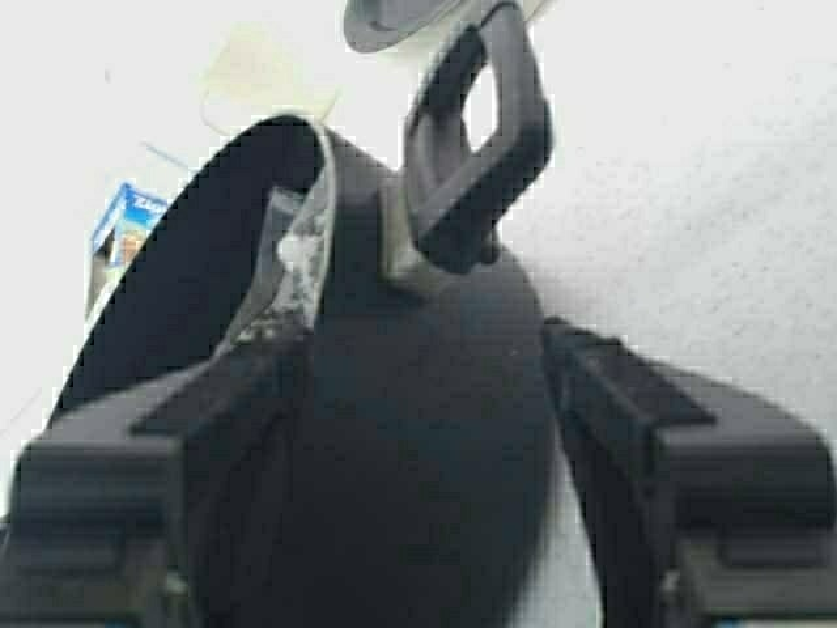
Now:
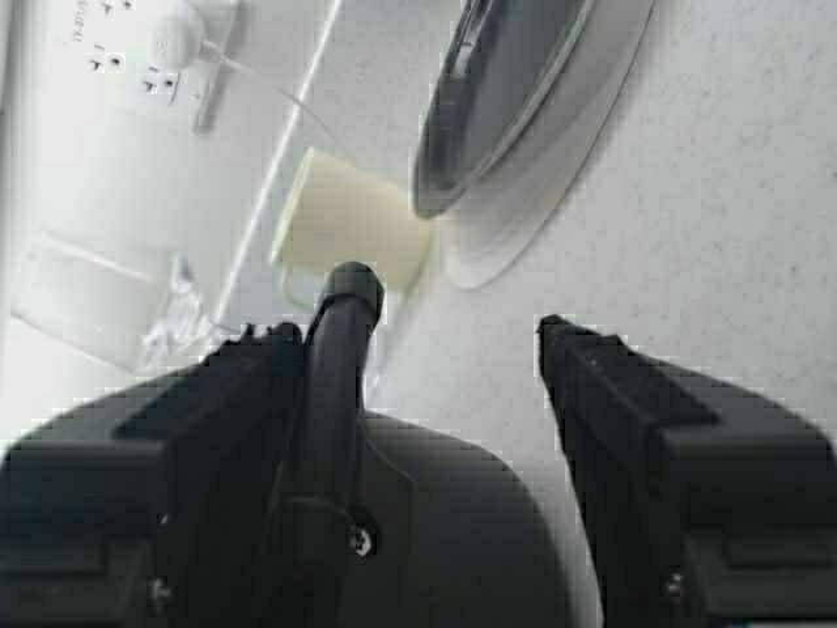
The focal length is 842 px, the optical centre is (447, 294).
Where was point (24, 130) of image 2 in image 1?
out of view
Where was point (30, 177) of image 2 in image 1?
out of view
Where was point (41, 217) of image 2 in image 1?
out of view
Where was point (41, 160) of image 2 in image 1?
out of view
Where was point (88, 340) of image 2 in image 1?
out of view
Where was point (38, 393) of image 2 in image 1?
out of view
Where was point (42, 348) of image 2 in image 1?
out of view
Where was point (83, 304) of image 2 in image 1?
out of view
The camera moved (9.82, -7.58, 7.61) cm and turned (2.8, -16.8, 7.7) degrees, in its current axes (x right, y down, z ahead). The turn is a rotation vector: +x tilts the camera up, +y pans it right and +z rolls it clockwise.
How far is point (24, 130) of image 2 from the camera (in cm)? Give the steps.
Same point in image 1: out of view, so can't triangulate
Estimated depth ≈ 56.7 cm
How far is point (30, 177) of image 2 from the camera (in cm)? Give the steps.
Same point in image 1: out of view, so can't triangulate
Estimated depth ≈ 59.3 cm
